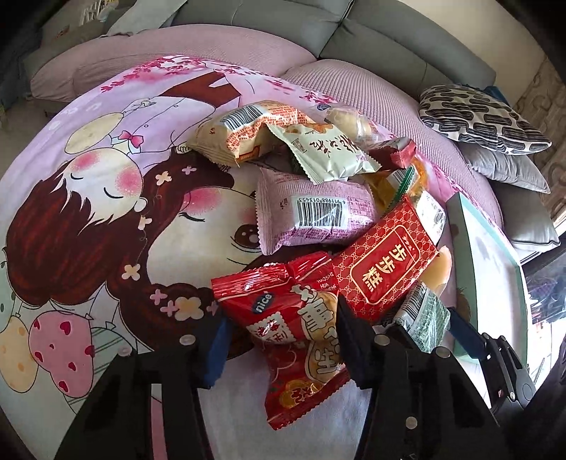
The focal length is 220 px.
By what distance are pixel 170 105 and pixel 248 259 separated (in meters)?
0.181

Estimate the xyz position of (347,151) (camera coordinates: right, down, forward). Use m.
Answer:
(0.052, -0.073, 0.156)

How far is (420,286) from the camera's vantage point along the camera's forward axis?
0.138 metres

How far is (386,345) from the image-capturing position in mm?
71

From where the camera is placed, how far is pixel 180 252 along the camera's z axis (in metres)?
0.126

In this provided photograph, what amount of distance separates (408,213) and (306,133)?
99mm

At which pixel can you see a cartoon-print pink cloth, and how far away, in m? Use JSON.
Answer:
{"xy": [106, 198], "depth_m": 0.119}

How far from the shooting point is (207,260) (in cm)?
13.0

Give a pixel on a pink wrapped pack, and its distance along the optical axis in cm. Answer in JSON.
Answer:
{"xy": [311, 216], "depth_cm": 12.8}

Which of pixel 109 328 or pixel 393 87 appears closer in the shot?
pixel 109 328

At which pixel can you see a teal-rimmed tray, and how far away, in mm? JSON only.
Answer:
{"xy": [460, 219], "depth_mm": 209}

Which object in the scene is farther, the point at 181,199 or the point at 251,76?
the point at 251,76

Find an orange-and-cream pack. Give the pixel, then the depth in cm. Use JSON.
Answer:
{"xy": [244, 133], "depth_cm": 13.5}

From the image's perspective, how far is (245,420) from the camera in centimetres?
9.1

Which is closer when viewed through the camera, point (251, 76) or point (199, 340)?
point (199, 340)

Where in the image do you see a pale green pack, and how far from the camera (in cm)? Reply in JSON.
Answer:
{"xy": [325, 152], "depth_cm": 14.6}

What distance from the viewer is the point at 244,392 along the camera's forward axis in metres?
0.099

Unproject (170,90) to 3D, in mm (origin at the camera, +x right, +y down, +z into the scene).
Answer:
(-130, -179, 182)

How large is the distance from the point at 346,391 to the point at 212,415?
0.084 meters

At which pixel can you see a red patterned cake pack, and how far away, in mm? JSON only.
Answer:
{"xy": [384, 264], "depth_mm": 138}

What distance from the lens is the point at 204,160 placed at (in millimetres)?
161

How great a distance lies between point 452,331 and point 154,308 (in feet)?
0.729

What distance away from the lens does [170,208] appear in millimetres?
137
